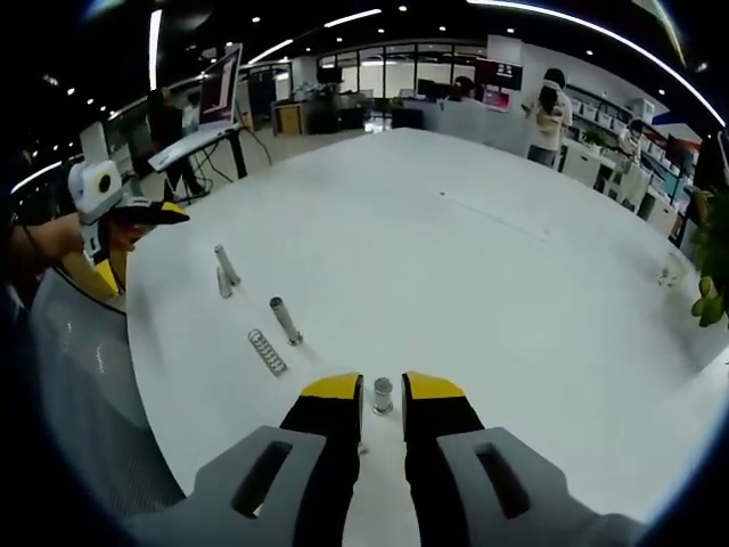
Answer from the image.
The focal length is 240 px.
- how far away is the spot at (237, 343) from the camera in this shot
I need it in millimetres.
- Close to 215 mm.
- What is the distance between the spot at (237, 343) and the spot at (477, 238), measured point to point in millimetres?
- I get 348 mm.
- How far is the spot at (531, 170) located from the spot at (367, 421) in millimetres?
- It comes to 858 mm.
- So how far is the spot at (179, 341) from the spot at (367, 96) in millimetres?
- Estimated: 6067 mm.
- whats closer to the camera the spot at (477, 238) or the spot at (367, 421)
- Should be the spot at (367, 421).
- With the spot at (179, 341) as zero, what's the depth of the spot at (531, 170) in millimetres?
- It's 440 mm farther away.
